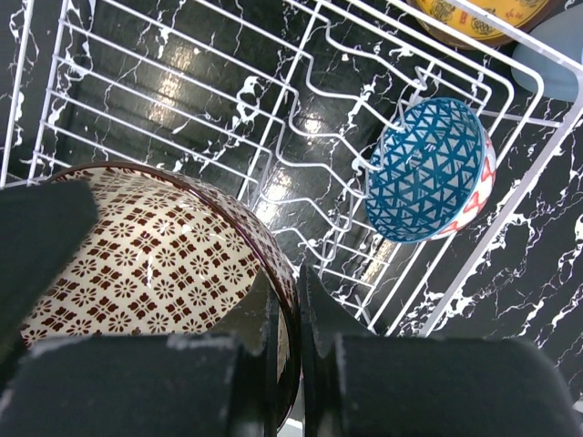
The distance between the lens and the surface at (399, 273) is 40.9 cm.
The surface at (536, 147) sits 36.1 cm from the camera.
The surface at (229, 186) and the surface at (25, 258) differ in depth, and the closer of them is the surface at (25, 258).
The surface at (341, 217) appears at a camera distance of 38.4 cm.
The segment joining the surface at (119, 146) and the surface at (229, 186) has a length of 11.4 cm.
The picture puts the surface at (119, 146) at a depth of 35.3 cm.
